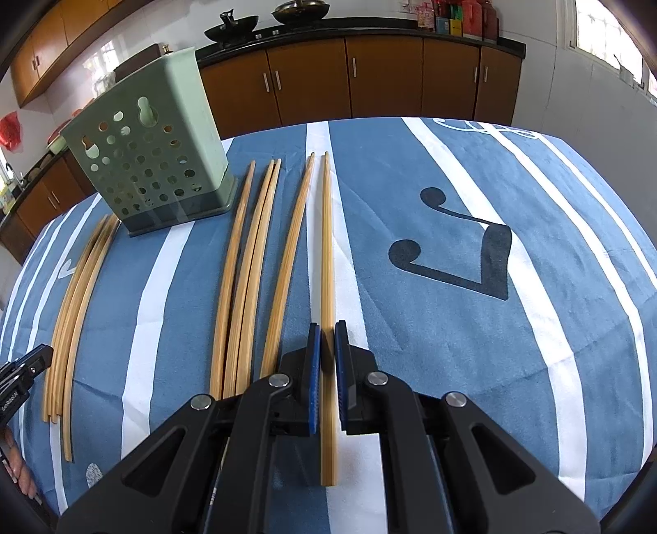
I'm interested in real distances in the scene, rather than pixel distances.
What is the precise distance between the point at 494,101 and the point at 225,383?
1831 millimetres

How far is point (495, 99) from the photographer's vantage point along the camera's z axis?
1.064m

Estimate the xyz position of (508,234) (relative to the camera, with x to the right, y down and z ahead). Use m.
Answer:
(0.139, -0.025, 0.158)

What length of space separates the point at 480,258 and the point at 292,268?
124 mm

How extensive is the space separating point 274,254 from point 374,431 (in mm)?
128

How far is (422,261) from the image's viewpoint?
15.1cm

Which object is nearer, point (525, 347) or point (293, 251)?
point (525, 347)

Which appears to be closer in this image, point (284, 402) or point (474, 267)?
point (284, 402)

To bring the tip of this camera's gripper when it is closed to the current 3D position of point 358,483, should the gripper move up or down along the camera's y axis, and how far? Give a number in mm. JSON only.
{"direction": "down", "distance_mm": 61}

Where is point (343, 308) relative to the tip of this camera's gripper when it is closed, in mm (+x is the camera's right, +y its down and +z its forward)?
(7, -14, 8)

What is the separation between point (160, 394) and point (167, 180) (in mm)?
159

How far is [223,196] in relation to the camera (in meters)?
0.196

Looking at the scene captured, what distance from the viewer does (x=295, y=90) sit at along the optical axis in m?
1.029

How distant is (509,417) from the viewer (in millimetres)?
87

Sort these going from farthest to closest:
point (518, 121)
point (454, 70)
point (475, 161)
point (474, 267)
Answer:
point (518, 121) > point (454, 70) > point (475, 161) > point (474, 267)

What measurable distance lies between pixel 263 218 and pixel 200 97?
0.113 meters

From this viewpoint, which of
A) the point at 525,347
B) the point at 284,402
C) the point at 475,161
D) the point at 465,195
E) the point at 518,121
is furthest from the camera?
the point at 518,121

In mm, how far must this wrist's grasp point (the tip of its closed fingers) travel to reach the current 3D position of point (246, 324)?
46

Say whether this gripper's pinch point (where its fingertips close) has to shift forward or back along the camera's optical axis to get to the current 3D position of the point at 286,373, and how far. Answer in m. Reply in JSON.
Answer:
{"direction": "back", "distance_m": 0.042}

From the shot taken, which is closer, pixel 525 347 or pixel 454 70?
pixel 525 347

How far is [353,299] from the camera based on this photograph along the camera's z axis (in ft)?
0.461

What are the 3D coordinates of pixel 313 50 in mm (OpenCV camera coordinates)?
(-67, -1016, 867)

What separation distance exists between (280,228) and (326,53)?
3.972 feet

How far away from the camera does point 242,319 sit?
13.5 cm

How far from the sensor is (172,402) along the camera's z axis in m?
0.109

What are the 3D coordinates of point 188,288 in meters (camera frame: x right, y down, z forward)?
(-0.097, 0.015, 0.157)

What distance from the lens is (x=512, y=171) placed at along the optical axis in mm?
212
